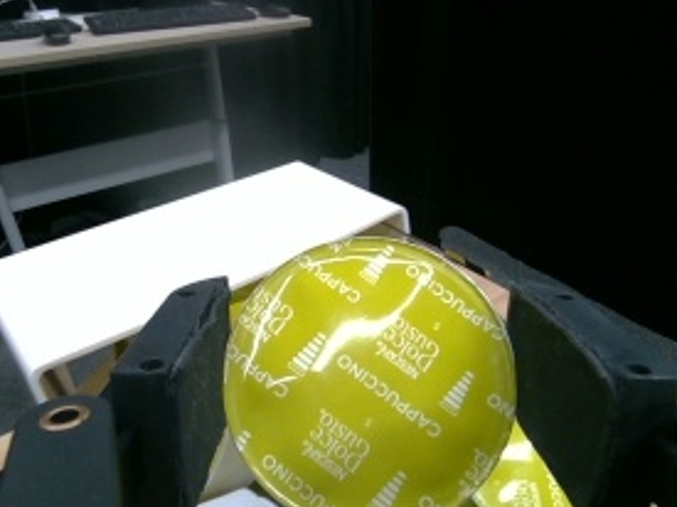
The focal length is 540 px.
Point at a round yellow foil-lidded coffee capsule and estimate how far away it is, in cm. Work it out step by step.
Position in the image: (370, 360)
Opposite edges: (225, 383), (513, 383)
Size in pixels = 513 − 225 = 288 px
Actual size ≈ 4.8 cm
Depth = focal length × actual size / size in pixels = 540 × 4.8 / 288 = 9.0 cm
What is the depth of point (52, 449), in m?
0.061
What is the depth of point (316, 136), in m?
2.371
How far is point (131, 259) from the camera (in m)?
0.173
